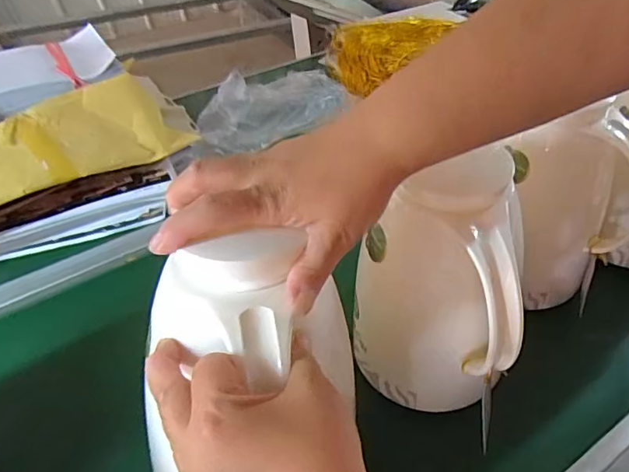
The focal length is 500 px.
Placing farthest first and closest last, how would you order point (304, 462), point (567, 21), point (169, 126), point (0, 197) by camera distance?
point (169, 126), point (0, 197), point (567, 21), point (304, 462)

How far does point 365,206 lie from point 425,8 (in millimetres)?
1026

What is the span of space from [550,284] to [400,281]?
231 mm

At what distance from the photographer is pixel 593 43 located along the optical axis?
0.251 meters

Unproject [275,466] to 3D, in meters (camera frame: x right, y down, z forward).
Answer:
(-0.016, 0.100, 0.221)

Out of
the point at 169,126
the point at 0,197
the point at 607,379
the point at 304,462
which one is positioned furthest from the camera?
the point at 169,126

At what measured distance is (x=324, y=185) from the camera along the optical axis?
28.2cm

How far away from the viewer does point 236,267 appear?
278 mm

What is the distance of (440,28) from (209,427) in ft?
3.134

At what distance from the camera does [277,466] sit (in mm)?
221

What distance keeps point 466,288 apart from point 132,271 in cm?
47.9

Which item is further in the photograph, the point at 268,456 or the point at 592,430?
the point at 592,430

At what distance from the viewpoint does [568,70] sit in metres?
0.259

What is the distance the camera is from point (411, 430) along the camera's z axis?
47.7cm

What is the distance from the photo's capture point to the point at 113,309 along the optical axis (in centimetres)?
70.9

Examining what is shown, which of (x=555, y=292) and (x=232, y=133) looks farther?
(x=232, y=133)

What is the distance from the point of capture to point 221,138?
2.840 ft

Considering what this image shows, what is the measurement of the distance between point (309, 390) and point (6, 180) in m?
0.526

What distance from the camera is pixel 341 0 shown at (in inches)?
47.34

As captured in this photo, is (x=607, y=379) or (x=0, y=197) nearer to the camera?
(x=607, y=379)

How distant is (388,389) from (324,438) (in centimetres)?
27.5

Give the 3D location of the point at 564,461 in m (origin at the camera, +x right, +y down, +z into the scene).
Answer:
(0.229, 0.207, 0.443)

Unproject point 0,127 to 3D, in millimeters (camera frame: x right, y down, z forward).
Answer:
(-363, -126, 621)
